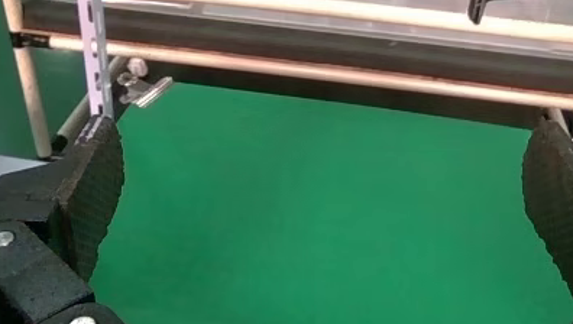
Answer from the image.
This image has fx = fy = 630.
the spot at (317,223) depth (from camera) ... 70 cm
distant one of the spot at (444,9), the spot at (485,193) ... the spot at (444,9)
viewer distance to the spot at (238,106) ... 86 cm
